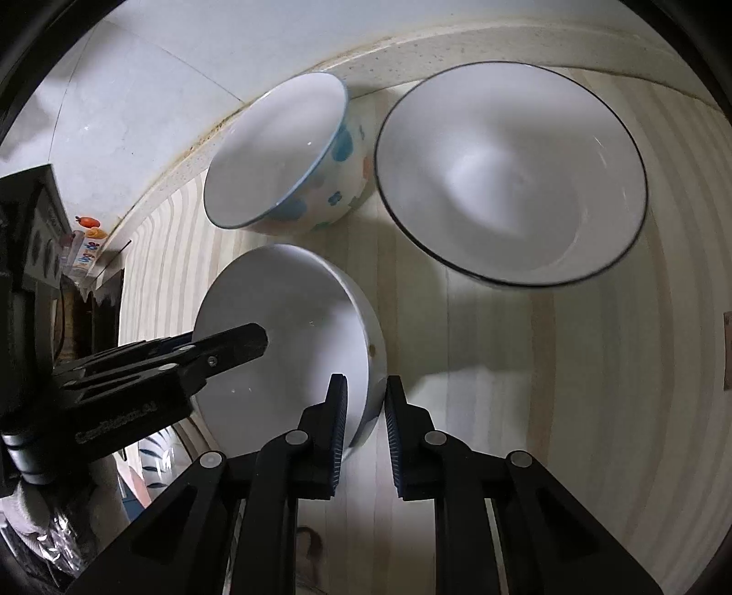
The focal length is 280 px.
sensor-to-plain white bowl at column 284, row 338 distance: 16.2 cm.
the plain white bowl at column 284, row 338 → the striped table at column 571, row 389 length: 16.0 cm.
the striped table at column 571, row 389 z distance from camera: 10.7 cm.
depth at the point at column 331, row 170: 12.4 cm.
